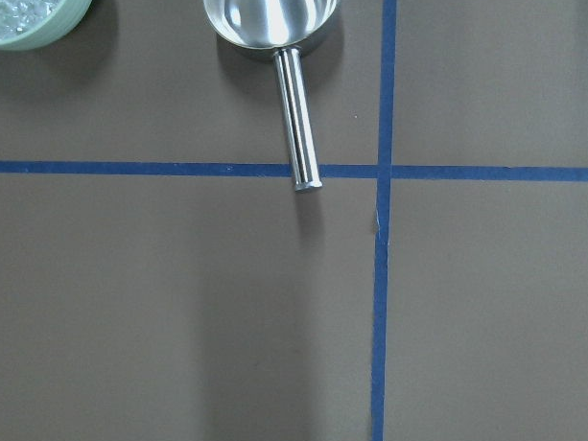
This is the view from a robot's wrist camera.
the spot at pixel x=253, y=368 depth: 14 in
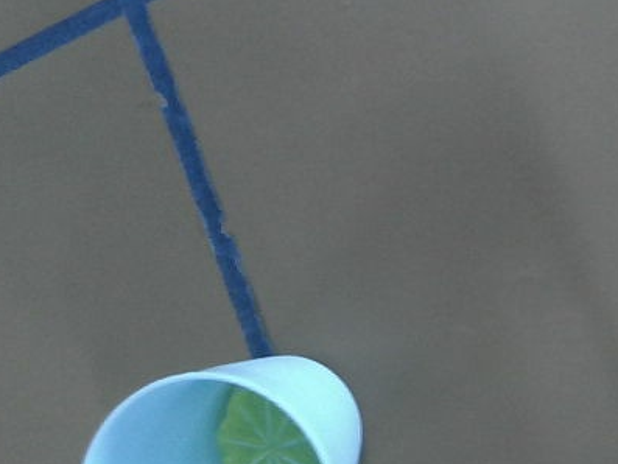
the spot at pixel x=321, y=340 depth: 11 in
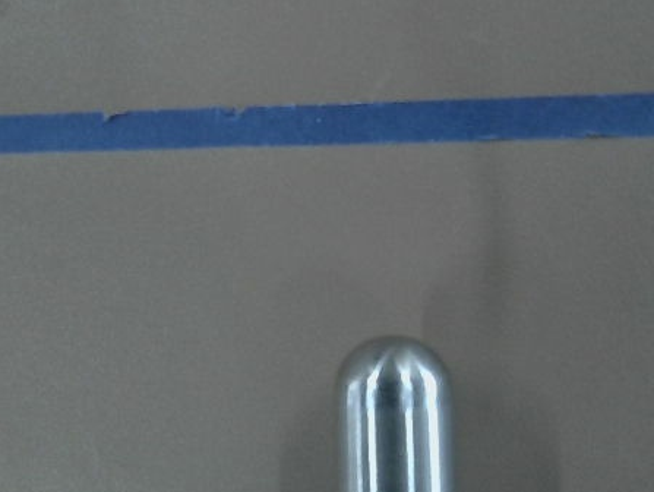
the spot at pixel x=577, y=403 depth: 6 in
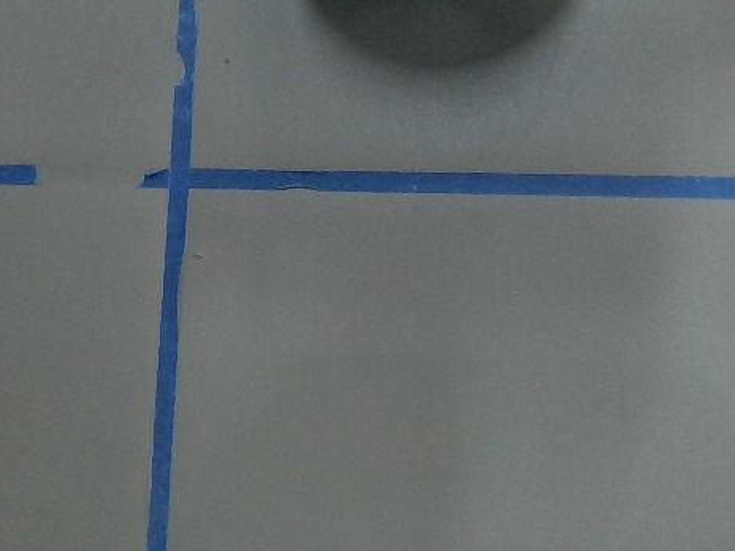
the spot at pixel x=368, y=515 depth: 13 in
